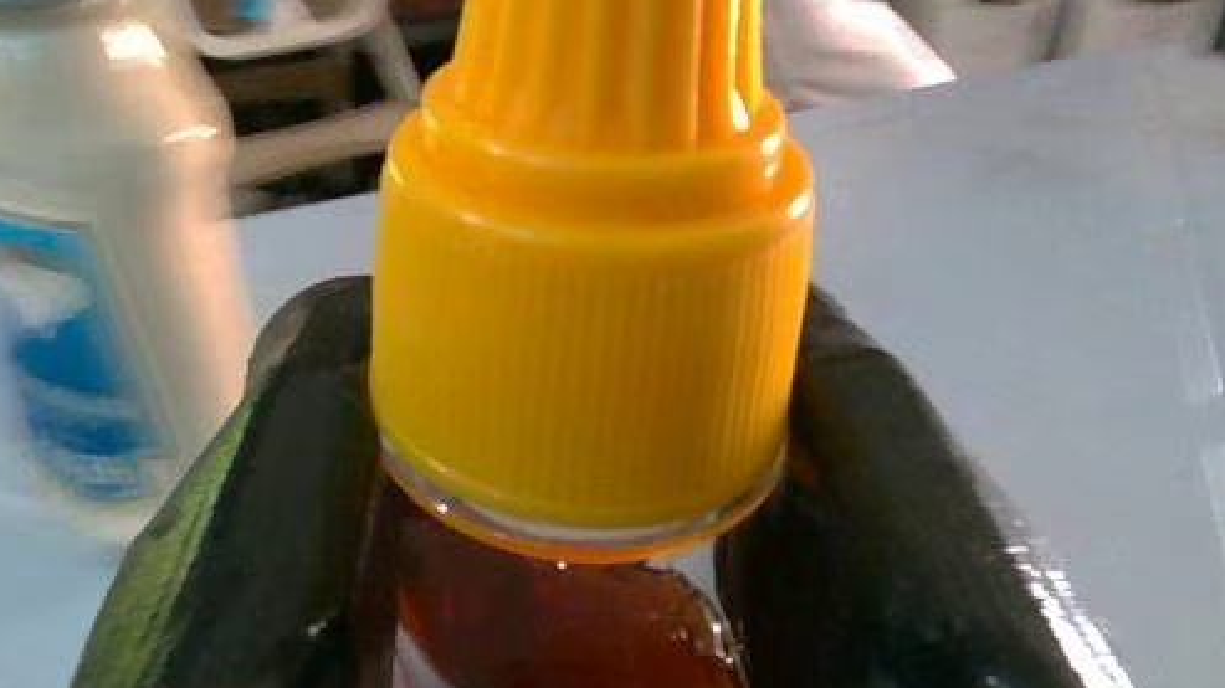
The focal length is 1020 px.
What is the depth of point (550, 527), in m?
0.063
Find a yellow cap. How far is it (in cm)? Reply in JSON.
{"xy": [597, 219], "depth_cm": 5.7}
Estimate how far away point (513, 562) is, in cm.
6.7
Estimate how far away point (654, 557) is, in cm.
6.6
